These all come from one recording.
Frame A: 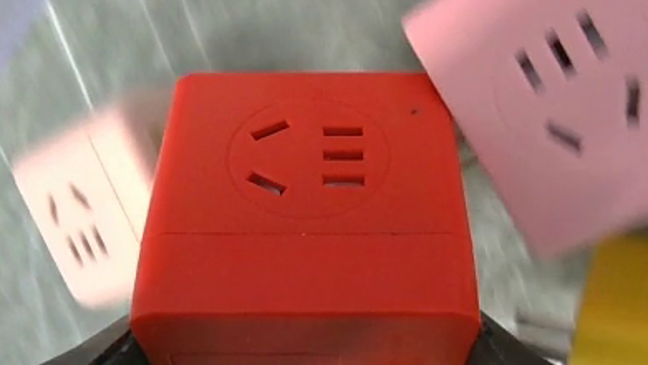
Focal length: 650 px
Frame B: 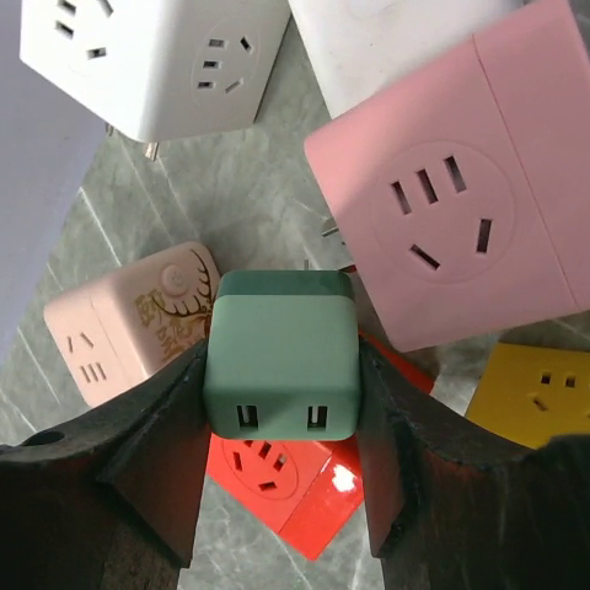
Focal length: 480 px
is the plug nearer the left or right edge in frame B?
left

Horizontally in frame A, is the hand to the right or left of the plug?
left

